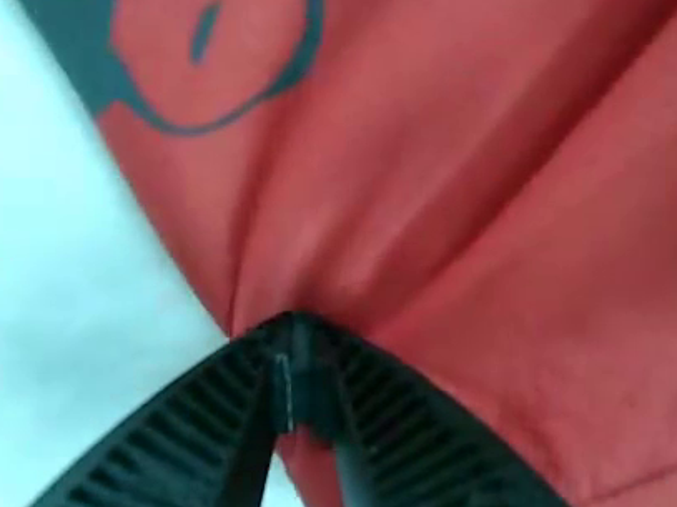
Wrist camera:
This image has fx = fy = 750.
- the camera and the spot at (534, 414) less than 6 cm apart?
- no
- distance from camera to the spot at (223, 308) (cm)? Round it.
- 13 cm
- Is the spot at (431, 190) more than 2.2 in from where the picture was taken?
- yes
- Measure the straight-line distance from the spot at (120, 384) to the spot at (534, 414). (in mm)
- 73 mm
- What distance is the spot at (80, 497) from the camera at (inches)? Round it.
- 4 in
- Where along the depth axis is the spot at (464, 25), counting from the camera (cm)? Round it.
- 11 cm
